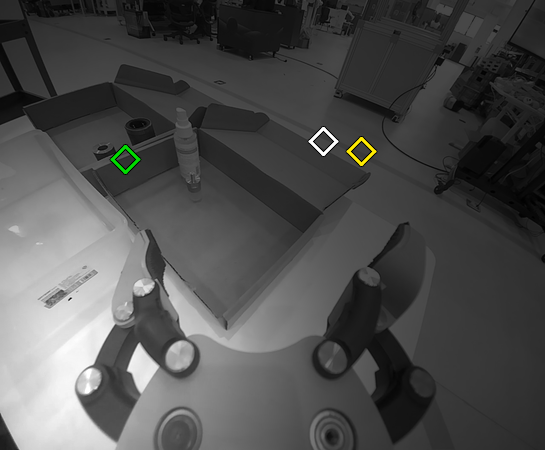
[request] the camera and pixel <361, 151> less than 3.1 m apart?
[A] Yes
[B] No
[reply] [A] Yes
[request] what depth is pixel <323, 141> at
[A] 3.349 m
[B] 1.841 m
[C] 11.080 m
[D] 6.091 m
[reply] [B] 1.841 m
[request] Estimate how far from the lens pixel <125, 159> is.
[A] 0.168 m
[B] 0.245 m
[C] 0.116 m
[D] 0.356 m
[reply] [D] 0.356 m
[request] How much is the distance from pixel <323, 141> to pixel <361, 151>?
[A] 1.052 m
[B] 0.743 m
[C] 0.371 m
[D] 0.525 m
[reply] [C] 0.371 m
